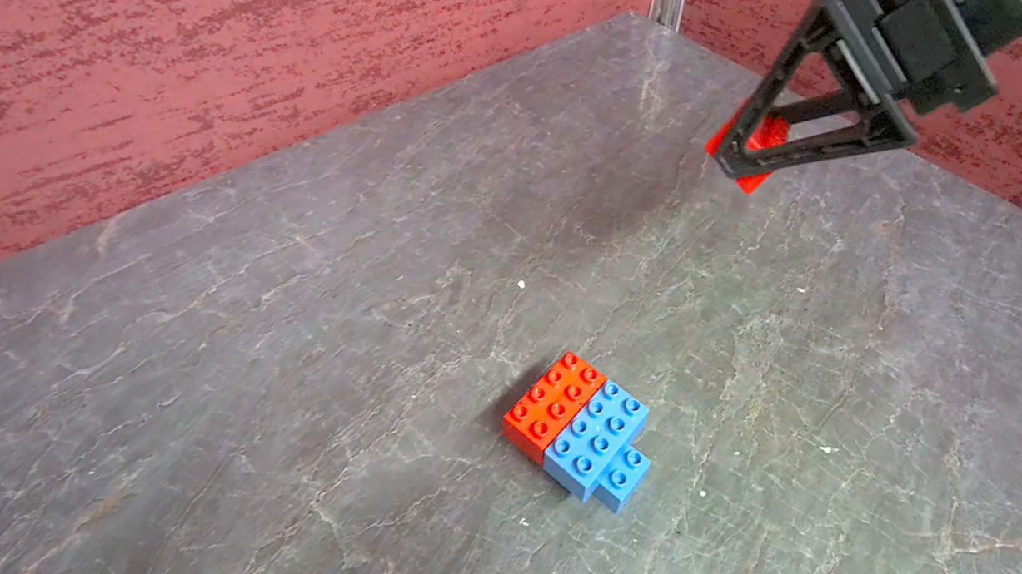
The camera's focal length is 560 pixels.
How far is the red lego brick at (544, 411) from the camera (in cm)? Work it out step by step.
True span ~ 6.6 cm
Opposite edges: (518, 446), (584, 361)
Apparent span = sqrt((584 - 518)**2 + (446 - 361)**2) = 108 px
Depth = focal length * true span / apparent span = 560 * 6.6 / 108 = 34.2 cm
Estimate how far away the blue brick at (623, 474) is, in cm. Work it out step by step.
True span ~ 3.5 cm
Opposite edges: (604, 503), (639, 452)
Apparent span = sqrt((639 - 604)**2 + (503 - 452)**2) = 62 px
Depth = focal length * true span / apparent span = 560 * 3.5 / 62 = 31.6 cm
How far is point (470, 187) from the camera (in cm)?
52.8
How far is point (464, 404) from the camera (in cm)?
38.1
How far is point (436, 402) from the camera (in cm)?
38.1
